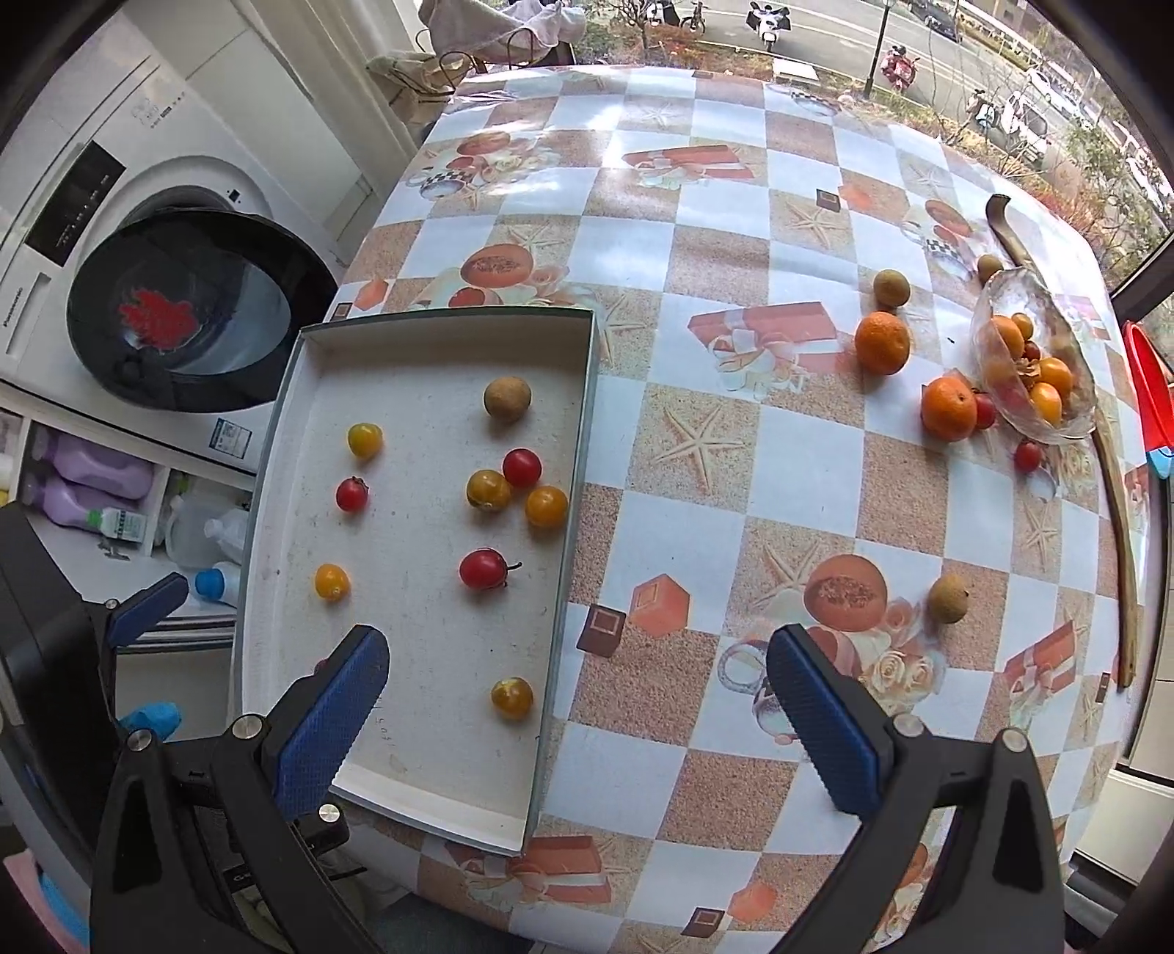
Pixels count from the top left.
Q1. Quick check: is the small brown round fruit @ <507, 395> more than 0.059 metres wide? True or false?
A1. false

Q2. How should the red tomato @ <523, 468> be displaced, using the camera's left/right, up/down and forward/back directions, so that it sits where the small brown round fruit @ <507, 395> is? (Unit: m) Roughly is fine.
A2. 0.01 metres left, 0.04 metres up, 0.00 metres forward

